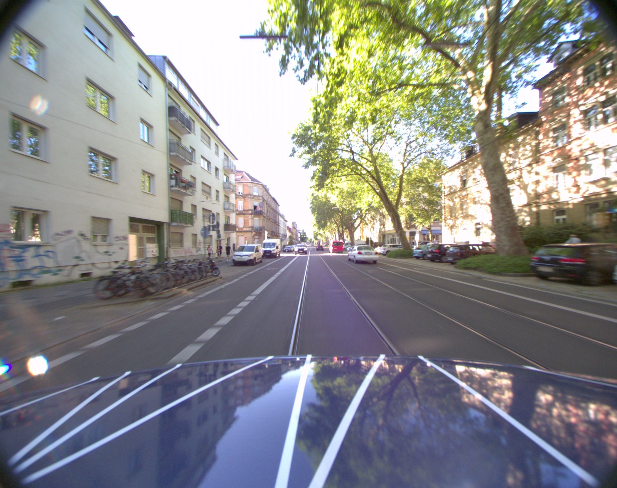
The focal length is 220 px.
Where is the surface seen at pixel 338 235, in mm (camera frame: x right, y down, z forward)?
(10552, -3866, 79031)

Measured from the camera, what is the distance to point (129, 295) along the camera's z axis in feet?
22.9

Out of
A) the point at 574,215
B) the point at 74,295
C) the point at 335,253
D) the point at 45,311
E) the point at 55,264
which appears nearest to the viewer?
the point at 45,311

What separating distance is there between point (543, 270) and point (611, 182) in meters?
14.3

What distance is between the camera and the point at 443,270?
43.6 feet

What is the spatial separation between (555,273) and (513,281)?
1.44 m

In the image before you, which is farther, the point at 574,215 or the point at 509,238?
the point at 574,215

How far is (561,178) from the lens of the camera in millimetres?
18332

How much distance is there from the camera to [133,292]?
23.1 feet

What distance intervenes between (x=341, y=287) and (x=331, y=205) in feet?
129

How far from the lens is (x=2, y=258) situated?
7606 mm

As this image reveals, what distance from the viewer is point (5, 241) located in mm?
7693

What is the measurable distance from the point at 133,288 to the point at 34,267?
5.38m

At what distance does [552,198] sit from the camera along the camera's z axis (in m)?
18.8

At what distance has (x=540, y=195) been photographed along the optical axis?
19.9 meters

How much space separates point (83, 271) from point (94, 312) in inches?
252

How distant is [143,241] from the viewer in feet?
48.4

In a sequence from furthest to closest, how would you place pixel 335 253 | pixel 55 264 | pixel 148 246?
pixel 335 253, pixel 148 246, pixel 55 264

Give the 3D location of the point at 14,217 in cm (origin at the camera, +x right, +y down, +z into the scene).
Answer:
(-1116, -108, 818)

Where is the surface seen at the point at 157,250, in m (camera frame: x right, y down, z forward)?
(-11.15, 0.29, 15.84)

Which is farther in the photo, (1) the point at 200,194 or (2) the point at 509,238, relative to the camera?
(1) the point at 200,194

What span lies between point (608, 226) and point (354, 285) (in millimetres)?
18270
